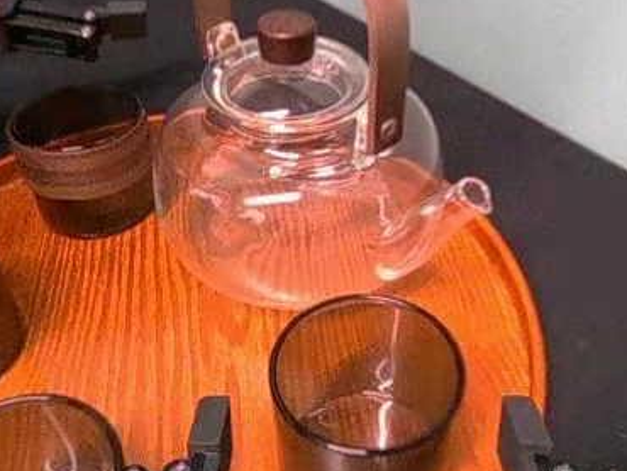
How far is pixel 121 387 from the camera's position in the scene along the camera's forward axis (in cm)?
29.2

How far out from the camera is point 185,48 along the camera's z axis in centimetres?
55.0

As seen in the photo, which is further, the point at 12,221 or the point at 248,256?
the point at 12,221

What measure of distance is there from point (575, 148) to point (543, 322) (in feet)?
0.514

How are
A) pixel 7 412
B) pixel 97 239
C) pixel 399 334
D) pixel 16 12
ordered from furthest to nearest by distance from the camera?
pixel 97 239
pixel 16 12
pixel 399 334
pixel 7 412

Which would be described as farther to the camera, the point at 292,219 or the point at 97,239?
the point at 97,239

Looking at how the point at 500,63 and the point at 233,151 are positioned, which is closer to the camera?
the point at 233,151

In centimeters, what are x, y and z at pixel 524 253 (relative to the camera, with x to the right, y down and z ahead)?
(11.2, 0.9, 35.0)

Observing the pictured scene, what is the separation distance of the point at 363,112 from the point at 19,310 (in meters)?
0.193

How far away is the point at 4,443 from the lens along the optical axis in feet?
0.736

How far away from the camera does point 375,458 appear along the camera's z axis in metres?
0.198

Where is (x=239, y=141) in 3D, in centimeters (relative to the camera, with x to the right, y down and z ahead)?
(-3.1, -4.0, 28.7)

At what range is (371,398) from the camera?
28.1 centimetres

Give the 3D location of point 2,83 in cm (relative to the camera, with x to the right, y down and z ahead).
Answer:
(-23.5, -11.5, 51.1)

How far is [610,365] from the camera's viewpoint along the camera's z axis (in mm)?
293

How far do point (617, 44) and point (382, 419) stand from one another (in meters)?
0.265

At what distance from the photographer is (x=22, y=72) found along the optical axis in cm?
52.5

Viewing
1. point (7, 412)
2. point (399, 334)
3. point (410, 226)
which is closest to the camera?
point (7, 412)

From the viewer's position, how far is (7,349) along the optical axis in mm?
299

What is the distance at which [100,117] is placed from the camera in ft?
1.260

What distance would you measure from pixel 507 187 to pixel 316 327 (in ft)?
0.648

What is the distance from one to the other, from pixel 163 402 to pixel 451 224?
141 millimetres

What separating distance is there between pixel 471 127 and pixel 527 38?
71 millimetres
